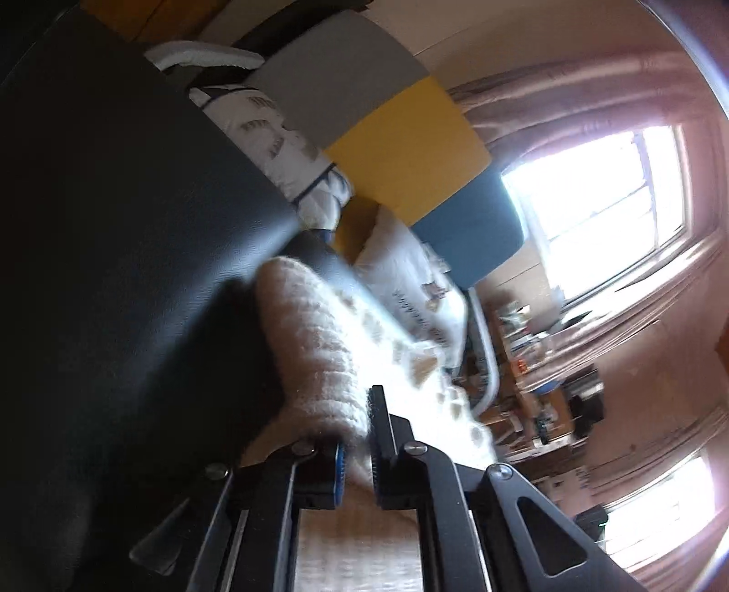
distance the surface at (168, 256) and the surface at (285, 453)
Reply in plain English.
Straight-line distance, the surface at (168, 256) to the surface at (285, 453): 13.6 centimetres.
Depth estimate for the surface at (525, 275), please. Use a full sentence.
The surface at (525, 275) appears at a camera distance of 130.7 centimetres.
Measure how far the surface at (168, 245) and the surface at (525, 275) are from each other. Use a full sentence.
The Euclidean distance from the surface at (168, 245) to the surface at (525, 275) measures 155.7 centimetres.
does the surface at (441, 119) exceed 30 centimetres in distance from the camera
(yes/no)
yes
The surface at (564, 183) and the surface at (285, 453): which one is nearer to the camera? Use a full sentence.
Comparing how far the surface at (564, 183) and the surface at (285, 453) are from the camera, the nearer is the surface at (285, 453).
